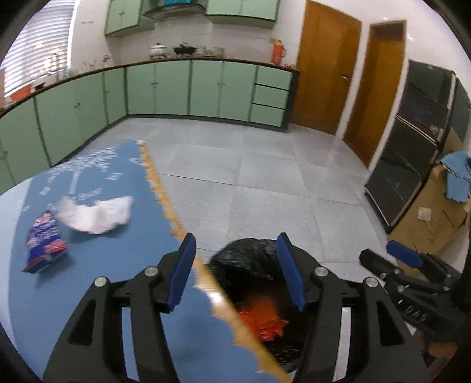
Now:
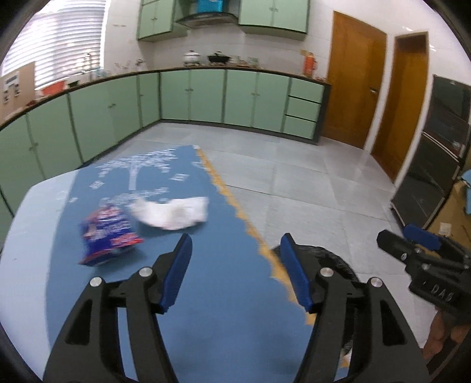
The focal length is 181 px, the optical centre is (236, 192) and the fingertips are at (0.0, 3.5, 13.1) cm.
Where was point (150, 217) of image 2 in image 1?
[79, 221]
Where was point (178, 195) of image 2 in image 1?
[107, 196]
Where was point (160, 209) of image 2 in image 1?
[89, 212]
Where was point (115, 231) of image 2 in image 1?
[46, 238]
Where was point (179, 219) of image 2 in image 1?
[101, 222]
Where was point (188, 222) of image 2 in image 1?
[108, 225]
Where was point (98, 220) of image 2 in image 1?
[33, 228]
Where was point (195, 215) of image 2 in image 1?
[116, 217]
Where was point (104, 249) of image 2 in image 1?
[39, 256]
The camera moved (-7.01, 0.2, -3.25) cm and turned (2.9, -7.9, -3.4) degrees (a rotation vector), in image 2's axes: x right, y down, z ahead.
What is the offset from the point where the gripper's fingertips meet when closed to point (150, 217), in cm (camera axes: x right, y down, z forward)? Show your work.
Match in image 1: (79, 221)
Lens distortion: too large to triangulate
Estimated depth ≈ 23.2 cm
Right of the camera ≈ -12.2 cm
Down from the camera ≈ 3.4 cm
Offset = (right, down, depth) - fingertips = (-12.2, 3.4, 23.2) - (0.0, 3.5, 13.1) = (-12.2, -0.1, 10.1) cm
Would the fingertips close on that exact spot? no
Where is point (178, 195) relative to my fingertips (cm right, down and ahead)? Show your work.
Match in image 1: (107, 196)
Lens distortion: too large to triangulate
Estimated depth ≈ 29.4 cm
Right of the camera ≈ -9.9 cm
Down from the camera ≈ 0.5 cm
Offset = (right, down, depth) - fingertips = (-9.9, 0.5, 29.4) - (0.0, 3.5, 13.1) = (-9.9, -3.0, 16.3) cm
Would the fingertips close on that exact spot? no
